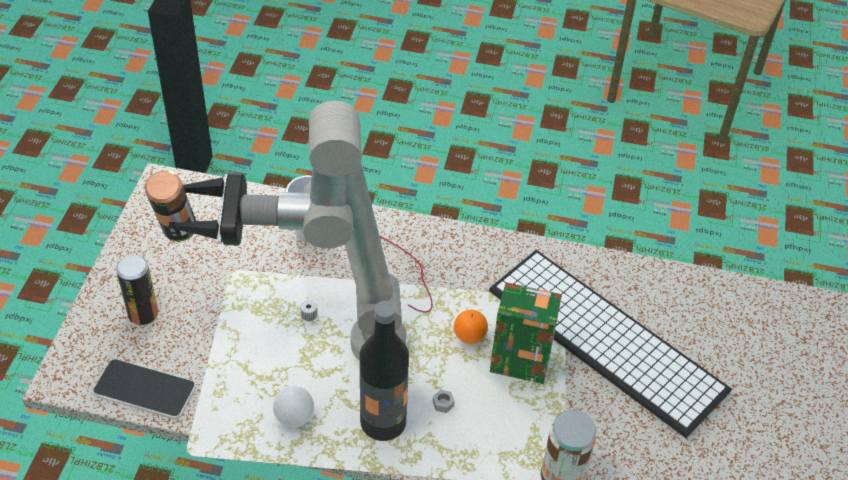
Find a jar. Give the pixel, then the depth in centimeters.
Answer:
(569,447), 173.8 centimeters

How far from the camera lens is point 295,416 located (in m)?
1.868

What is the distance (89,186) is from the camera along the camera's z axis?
138.21 inches

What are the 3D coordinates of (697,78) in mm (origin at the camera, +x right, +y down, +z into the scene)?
(917, -542, 3930)

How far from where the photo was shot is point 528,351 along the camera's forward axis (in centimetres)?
192.6

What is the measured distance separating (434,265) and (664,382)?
466 mm

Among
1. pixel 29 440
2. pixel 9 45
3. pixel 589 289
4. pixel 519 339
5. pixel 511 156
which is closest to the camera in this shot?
pixel 519 339

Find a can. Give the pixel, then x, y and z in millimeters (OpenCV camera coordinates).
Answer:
(137, 289), at (-479, 83, 1961)

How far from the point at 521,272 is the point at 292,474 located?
1.056 meters

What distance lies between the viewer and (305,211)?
1698mm

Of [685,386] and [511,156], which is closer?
[685,386]

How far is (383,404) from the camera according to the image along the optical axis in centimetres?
181.9

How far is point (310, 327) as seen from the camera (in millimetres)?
2046

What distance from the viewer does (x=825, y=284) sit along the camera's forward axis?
11.011ft

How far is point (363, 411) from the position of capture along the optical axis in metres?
1.865

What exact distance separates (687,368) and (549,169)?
168.7cm

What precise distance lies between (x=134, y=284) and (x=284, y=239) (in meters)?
0.328

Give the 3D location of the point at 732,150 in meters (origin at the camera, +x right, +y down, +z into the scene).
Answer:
(0.976, -0.283, 3.707)
